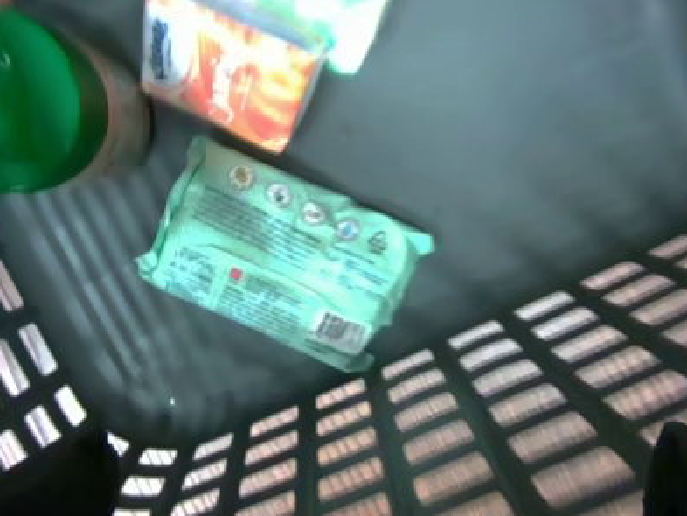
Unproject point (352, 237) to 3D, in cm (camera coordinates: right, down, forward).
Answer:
(0.4, -1.0, 27.7)

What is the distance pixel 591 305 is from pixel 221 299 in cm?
17.2

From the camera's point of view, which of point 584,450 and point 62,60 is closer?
point 584,450

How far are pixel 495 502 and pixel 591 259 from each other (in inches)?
6.50

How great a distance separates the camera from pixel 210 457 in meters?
0.28

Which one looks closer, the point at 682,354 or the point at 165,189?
the point at 682,354

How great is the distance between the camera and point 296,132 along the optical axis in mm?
287

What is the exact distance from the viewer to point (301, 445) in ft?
0.83

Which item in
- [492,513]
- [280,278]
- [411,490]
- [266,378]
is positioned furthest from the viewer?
[266,378]

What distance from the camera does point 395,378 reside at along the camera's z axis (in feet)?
0.89

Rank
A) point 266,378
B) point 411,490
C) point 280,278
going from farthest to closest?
point 266,378 → point 280,278 → point 411,490

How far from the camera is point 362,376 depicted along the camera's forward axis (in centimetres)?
28.8

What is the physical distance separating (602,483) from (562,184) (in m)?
0.17

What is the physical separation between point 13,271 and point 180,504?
5.56 inches

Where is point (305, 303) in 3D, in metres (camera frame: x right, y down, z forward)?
(-0.019, 0.022, 0.277)

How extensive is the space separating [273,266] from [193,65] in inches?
3.85

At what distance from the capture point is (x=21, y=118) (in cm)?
20.4

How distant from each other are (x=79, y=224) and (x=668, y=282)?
28.3 cm

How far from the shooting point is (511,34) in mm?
281

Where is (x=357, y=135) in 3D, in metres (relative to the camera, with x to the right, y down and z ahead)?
(0.007, -0.062, 0.288)

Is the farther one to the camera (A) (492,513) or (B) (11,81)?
(B) (11,81)

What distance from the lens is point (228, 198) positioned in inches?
10.51

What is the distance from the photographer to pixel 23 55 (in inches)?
7.87
